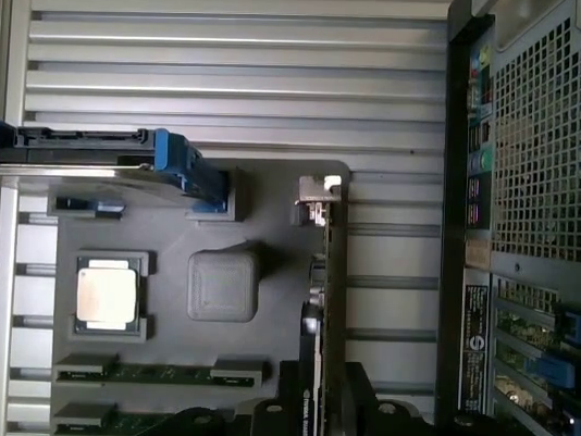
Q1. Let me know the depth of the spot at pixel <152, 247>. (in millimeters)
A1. 314

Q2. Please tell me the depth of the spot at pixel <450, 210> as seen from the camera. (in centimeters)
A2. 30.7

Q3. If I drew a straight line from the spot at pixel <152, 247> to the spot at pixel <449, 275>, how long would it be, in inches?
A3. 8.5

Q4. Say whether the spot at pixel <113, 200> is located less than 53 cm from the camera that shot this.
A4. Yes

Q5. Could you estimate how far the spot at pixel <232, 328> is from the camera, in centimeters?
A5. 31.3

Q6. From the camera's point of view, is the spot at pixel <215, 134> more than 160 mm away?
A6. Yes

